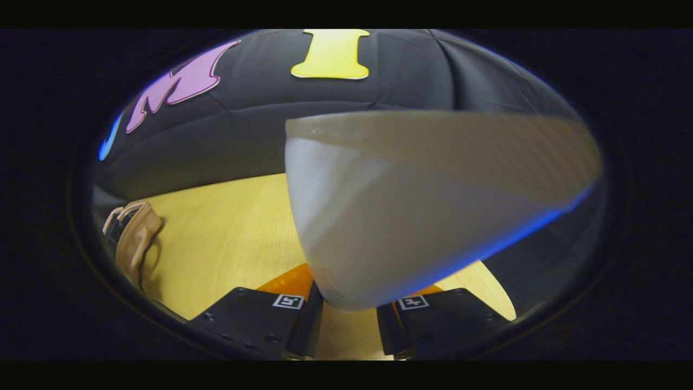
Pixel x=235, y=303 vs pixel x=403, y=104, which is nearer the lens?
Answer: pixel x=235, y=303
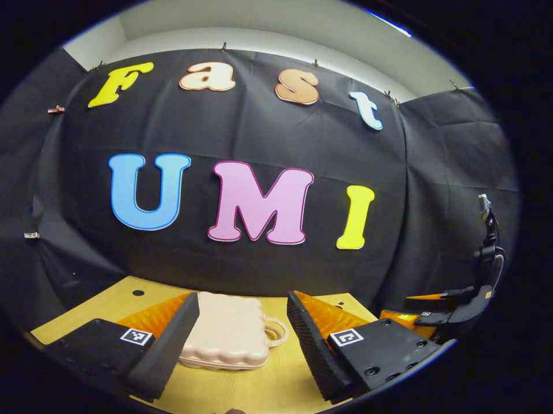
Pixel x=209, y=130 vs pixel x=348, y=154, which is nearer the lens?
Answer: pixel x=209, y=130
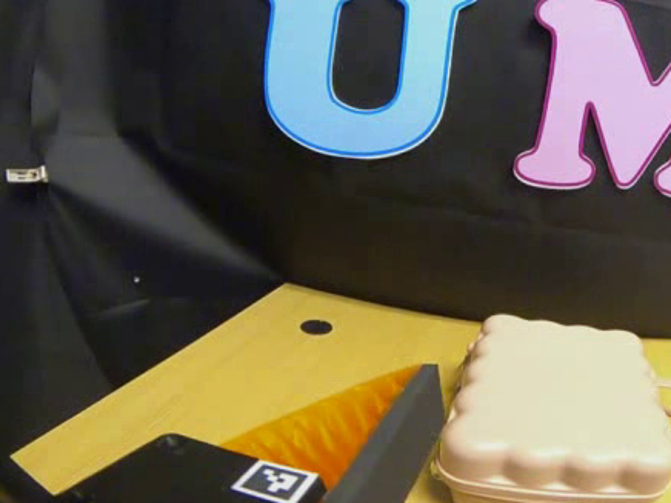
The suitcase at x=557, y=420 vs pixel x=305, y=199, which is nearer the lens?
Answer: the suitcase at x=557, y=420
